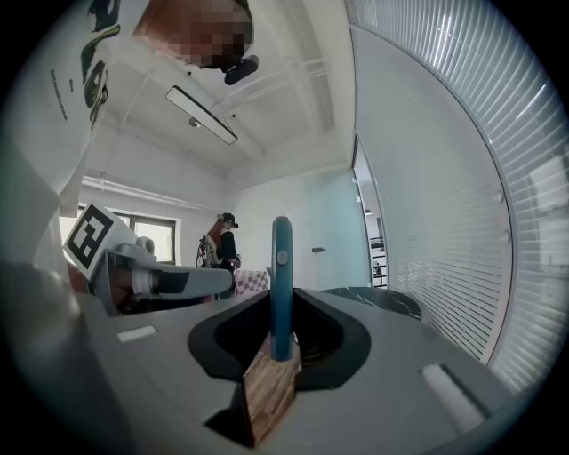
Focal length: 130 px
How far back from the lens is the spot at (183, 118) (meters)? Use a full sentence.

Measured from the camera, the spot at (183, 118) is 1.75 m away.

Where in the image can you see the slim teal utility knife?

(281, 275)

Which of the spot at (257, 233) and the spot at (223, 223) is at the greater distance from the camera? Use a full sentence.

Of the spot at (257, 233) and the spot at (223, 223), the camera is farther from the spot at (257, 233).

